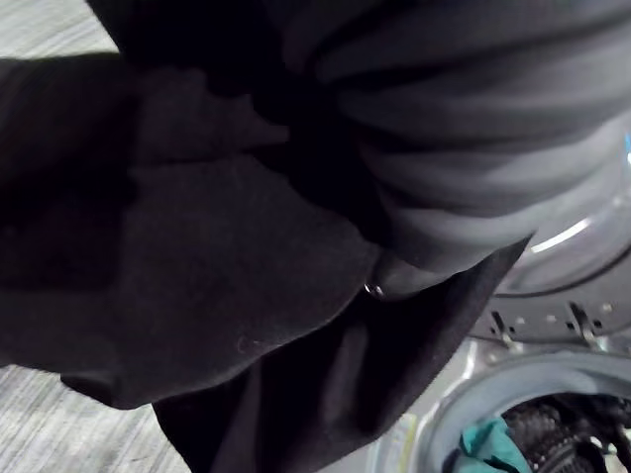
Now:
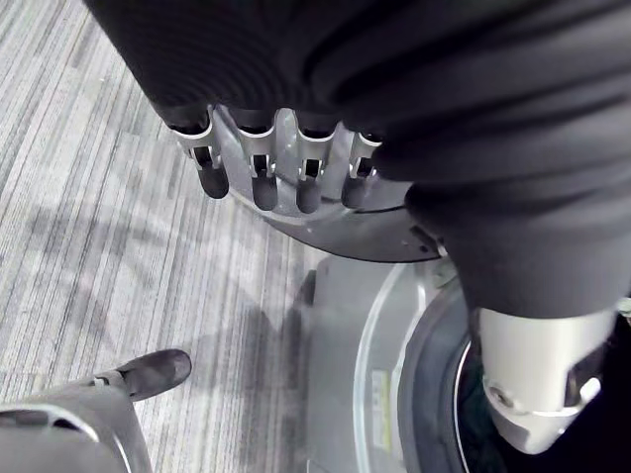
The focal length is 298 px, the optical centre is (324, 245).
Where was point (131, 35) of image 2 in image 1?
on the gripper
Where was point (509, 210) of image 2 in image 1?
on the gripper
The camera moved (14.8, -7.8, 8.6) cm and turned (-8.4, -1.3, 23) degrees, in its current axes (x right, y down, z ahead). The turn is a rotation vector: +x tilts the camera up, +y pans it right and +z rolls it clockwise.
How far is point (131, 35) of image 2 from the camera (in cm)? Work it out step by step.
Match in image 1: it moves with the camera, so can't triangulate
Depth: about 6.4 cm
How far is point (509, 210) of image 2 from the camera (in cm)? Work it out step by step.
Match in image 1: it moves with the camera, so can't triangulate
Depth: about 6.3 cm
